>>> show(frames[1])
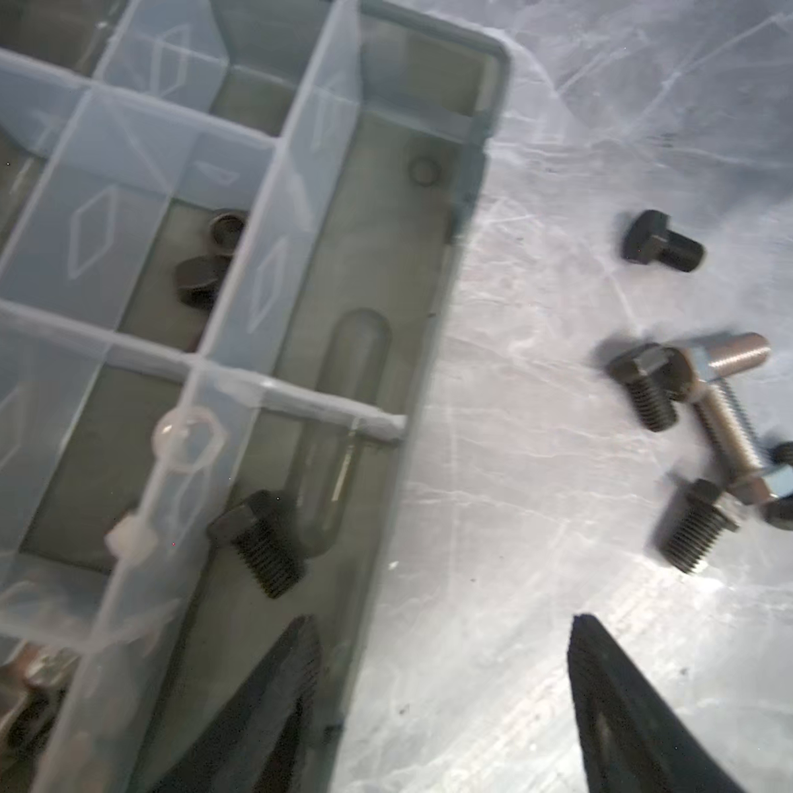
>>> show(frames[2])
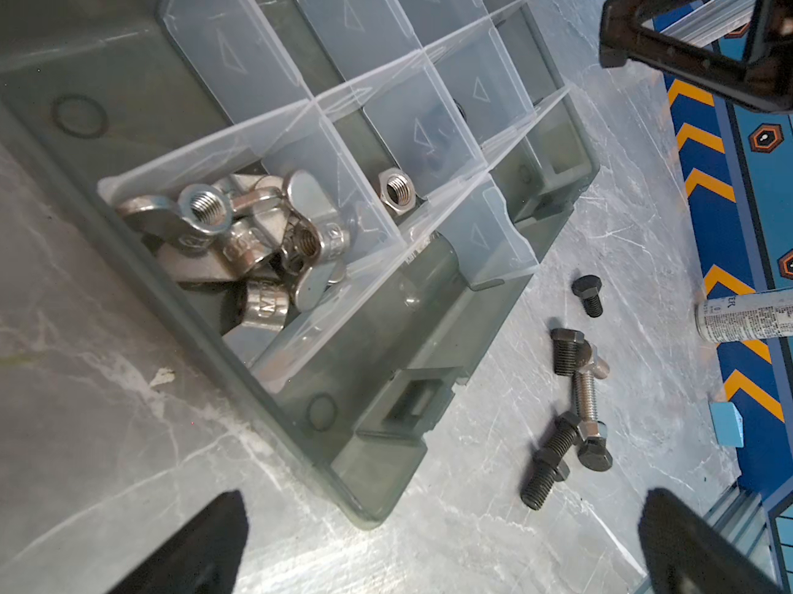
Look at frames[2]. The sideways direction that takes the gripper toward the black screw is right.
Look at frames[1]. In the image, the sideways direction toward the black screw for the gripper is left.
